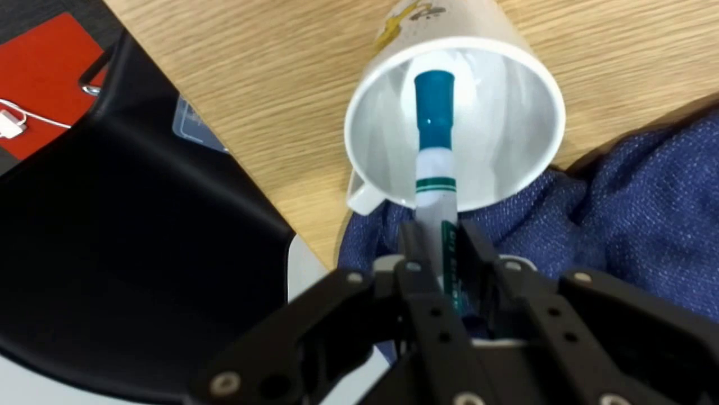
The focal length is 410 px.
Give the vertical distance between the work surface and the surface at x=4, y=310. 3.7 centimetres
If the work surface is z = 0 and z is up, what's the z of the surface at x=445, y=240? 13.2 centimetres
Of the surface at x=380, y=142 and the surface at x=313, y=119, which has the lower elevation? The surface at x=313, y=119
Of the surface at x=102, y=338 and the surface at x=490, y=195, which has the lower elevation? The surface at x=102, y=338
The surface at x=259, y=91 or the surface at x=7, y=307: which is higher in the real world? The surface at x=7, y=307
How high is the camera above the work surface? 23.5 centimetres
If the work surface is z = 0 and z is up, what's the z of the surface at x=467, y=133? 5.5 centimetres
